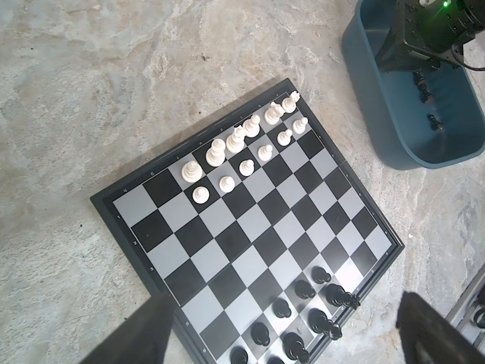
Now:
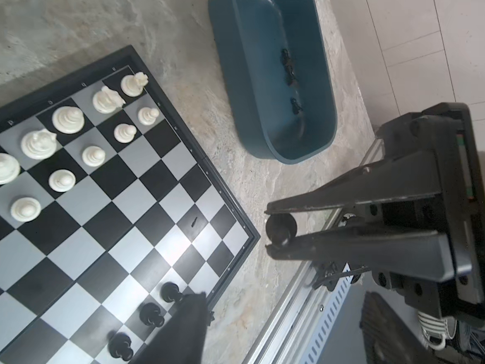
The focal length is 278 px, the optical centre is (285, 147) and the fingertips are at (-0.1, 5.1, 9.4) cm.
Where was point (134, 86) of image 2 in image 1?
[290, 104]
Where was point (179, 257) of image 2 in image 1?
[326, 246]
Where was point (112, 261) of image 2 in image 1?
[275, 234]
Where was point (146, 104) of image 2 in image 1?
[298, 118]
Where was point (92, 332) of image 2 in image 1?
[262, 289]
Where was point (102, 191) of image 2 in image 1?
[269, 180]
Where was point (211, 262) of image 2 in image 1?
[355, 259]
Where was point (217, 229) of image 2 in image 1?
[358, 228]
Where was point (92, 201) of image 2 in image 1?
[263, 186]
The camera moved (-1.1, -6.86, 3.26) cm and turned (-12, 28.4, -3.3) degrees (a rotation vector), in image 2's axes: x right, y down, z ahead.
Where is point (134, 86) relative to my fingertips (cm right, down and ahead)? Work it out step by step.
Same point in image 1: (290, 104)
Lens distortion: small
With the camera's turn undone = (290, 104) rotated by (12, -28.4, 3.3) degrees = (141, 26)
Parallax in y = 26 - 86 = -60 px
Pixels from centre = 26 - 147 = -121 px
Depth = (focal length × move down - pixels from centre × move ahead) / parallax = (278 × (-6.86) - (-121) × 3.26) / (-60) = (-1907.08 - (-394.46)) / (-60) = -1512.62 / (-60) = 25.2 cm
Right of the camera ≈ -13.6 cm
Down from the camera ≈ -5.2 cm
Offset = (right, down, depth) - fingertips = (-13.6, -5.2, 25.2) - (-0.1, 5.1, 9.4) = (-13.5, -10.3, 15.8) cm
Between the fingers? no
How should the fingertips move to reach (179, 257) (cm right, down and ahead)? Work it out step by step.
Same point in image 1: (326, 246)
Lens distortion: small
With the camera's turn undone = (326, 246) rotated by (12, -28.4, 3.3) degrees = (181, 185)
Parallax in y = 185 - 257 = -72 px
Pixels from centre = 185 - 147 = 38 px
Depth = (focal length × move down - pixels from centre × move ahead) / parallax = (278 × (-6.86) - 38 × 3.26) / (-72) = (-1907.08 - 123.88) / (-72) = -2030.96 / (-72) = 28.2 cm
Right of the camera ≈ -10.7 cm
Down from the camera ≈ 10.3 cm
Offset = (right, down, depth) - fingertips = (-10.7, 10.3, 28.2) - (-0.1, 5.1, 9.4) = (-10.6, 5.2, 18.8) cm
Between the fingers? no
